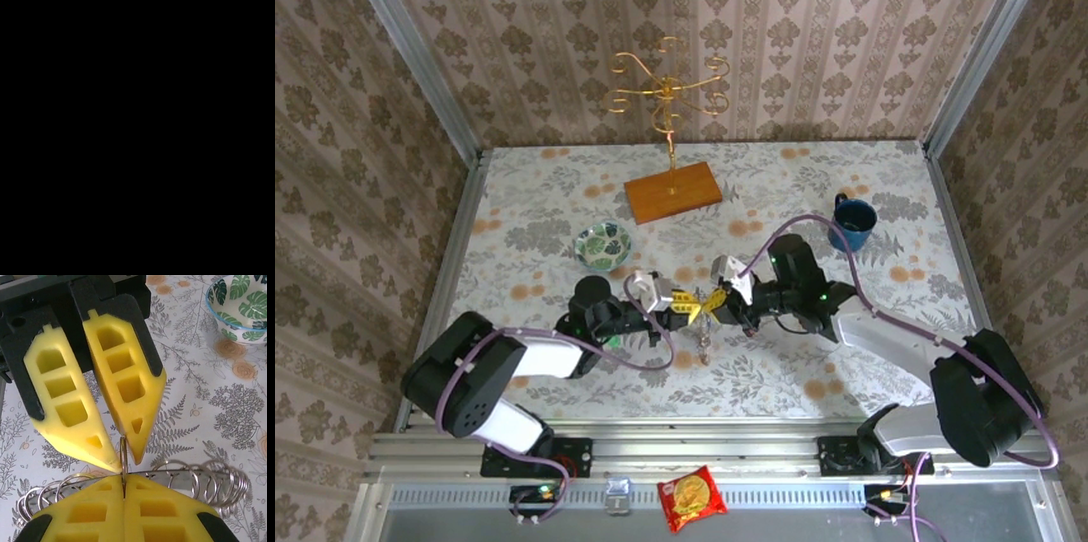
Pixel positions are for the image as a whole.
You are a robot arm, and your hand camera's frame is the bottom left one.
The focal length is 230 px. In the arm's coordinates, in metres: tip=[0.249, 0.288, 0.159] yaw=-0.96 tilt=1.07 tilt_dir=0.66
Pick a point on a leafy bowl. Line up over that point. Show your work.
Leafy bowl: pixel (257, 305)
Going straight down, the gripper lands at: (139, 531)
Error right in the picture ~ 0.187 m
Error up in the picture ~ 0.273 m
Picture right, in the arm's axes = (cos(yaw), sin(yaw)) = (cos(-0.96), sin(-0.96)) = (0.574, -0.819)
Picture up, in the arm's axes = (-sin(yaw), cos(yaw)) = (0.819, 0.574)
Move = error right * picture right + error up * picture up = 0.187 * (0.574, -0.819) + 0.273 * (0.819, 0.574) = (0.331, 0.004) m
Goal = tip + move = (0.249, 0.288) + (0.331, 0.004) = (0.580, 0.292) m
Distance to move = sqrt(0.331**2 + 0.004**2) = 0.331 m
Lined up already (within 0.02 m)? 0.331 >= 0.02, so no
